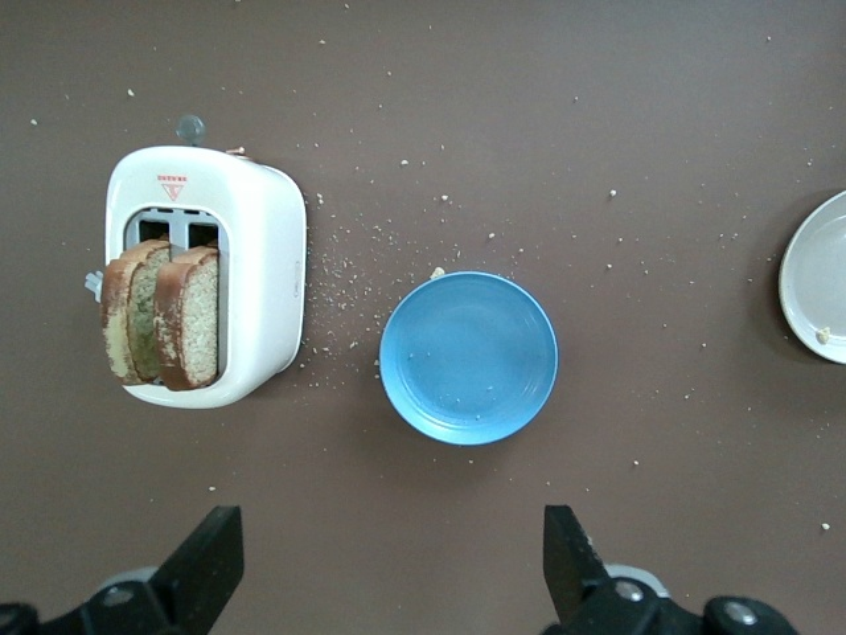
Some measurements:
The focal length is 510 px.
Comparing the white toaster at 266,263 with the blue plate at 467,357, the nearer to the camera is the white toaster.
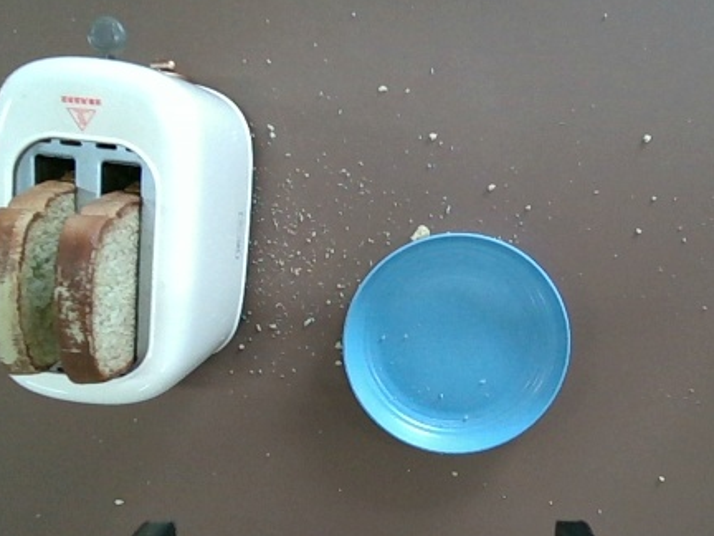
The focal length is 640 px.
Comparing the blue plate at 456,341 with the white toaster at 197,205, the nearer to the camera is the white toaster.
